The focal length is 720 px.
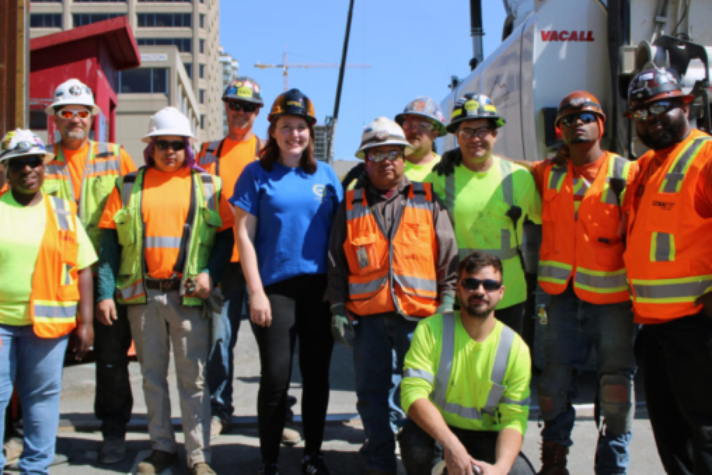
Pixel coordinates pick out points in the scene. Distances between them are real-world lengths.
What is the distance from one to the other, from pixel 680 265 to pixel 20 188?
3.12 m

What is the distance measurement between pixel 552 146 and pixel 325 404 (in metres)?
3.08

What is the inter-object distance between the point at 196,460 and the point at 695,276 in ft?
8.47

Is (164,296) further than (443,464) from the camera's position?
Yes

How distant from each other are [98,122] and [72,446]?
367cm

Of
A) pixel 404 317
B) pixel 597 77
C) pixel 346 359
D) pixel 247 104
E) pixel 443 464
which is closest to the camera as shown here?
pixel 443 464

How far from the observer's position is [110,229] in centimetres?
398

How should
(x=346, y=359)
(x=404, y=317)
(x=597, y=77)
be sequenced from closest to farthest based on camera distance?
(x=404, y=317), (x=597, y=77), (x=346, y=359)

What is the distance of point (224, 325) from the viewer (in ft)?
14.9

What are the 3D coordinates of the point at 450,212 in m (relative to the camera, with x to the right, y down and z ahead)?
(0.50, -0.13, 3.82)

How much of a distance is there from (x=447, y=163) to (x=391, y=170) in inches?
15.1

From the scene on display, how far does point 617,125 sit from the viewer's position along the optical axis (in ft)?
18.4

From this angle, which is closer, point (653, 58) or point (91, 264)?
point (91, 264)

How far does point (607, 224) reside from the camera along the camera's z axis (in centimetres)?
354

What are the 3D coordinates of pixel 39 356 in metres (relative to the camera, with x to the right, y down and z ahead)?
(-1.58, 0.60, 3.59)

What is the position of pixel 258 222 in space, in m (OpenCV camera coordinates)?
(-0.52, -0.08, 3.82)

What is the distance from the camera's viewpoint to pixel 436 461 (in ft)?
10.4

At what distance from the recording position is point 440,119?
419 cm

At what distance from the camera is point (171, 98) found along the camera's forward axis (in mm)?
44602

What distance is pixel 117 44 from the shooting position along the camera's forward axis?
7.87 meters

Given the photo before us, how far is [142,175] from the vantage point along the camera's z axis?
3979mm

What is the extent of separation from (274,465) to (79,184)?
1.99 m

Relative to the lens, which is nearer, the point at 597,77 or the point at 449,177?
the point at 449,177
